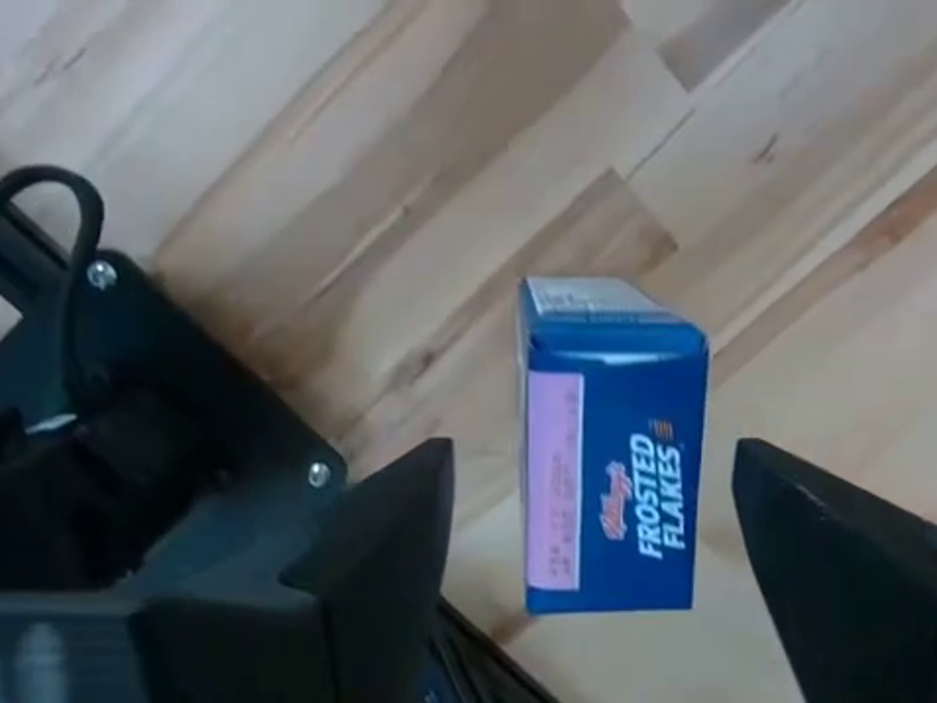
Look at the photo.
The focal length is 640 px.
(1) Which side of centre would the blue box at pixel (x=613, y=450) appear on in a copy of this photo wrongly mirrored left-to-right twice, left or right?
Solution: Right.
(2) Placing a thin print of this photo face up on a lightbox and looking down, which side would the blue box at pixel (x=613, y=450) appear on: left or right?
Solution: Right.
